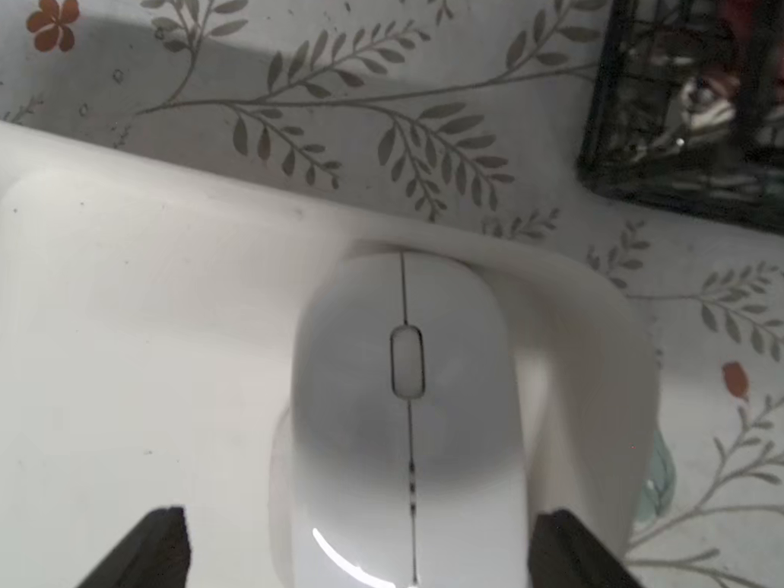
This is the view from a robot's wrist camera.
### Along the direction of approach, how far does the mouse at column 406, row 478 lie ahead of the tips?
1.9 centimeters.

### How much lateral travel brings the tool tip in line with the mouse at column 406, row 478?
Right by 0.7 centimeters.

